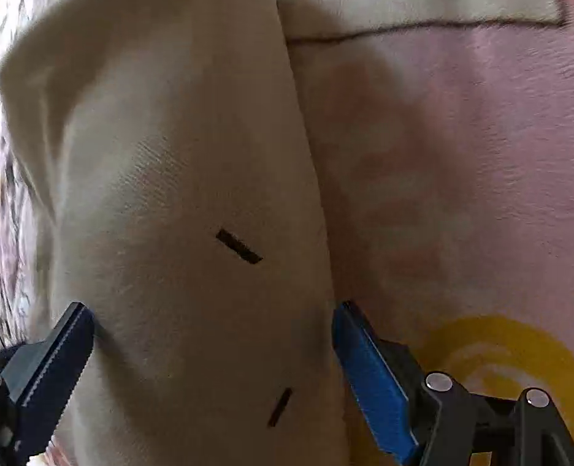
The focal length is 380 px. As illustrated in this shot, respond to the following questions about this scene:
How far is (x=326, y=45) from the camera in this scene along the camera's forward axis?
5.82 inches

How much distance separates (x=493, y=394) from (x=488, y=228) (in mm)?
60

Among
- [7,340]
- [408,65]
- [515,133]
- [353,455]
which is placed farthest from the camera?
[7,340]

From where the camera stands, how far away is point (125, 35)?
0.126m

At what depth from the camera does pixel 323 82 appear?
15.0 centimetres

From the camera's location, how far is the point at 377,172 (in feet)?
0.460

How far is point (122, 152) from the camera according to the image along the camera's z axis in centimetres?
11.9

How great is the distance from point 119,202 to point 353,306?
82 mm

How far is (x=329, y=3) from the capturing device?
0.144 m

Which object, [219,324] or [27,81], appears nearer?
[219,324]

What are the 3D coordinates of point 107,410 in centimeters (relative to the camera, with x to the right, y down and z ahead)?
(-6.1, 6.6, 11.5)

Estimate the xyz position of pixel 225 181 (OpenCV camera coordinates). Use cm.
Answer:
(-1.9, -1.6, 11.5)

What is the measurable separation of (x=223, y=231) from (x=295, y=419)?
68mm

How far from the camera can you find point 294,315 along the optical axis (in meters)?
0.120

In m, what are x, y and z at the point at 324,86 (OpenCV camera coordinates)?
(0.017, -0.061, 0.151)

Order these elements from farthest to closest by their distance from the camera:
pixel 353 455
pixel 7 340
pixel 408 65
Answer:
pixel 7 340 → pixel 353 455 → pixel 408 65

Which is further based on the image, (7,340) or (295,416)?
(7,340)

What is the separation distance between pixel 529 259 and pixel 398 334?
0.057 m

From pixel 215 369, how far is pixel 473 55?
13.6cm

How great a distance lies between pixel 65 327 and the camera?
99mm

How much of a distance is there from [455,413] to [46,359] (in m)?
0.100

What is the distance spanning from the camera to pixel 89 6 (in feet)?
0.415
